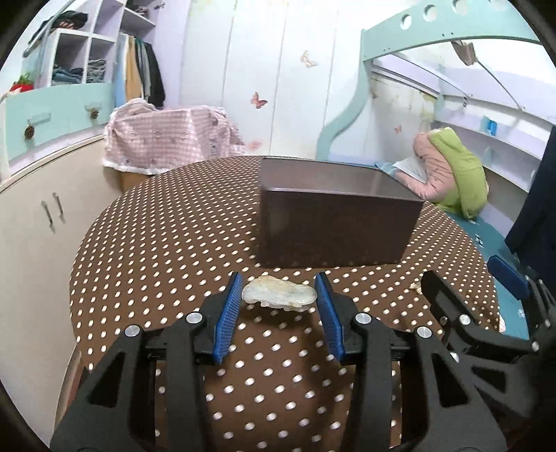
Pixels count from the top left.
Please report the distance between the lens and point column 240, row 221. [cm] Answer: 23.2 cm.
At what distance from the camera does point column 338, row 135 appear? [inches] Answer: 60.7 in.
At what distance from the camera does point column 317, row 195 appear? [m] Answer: 0.140 m.
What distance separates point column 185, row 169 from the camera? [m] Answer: 0.385 m.
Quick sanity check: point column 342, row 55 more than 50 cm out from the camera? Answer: Yes.
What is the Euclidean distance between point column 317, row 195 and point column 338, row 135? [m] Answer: 1.622 m.
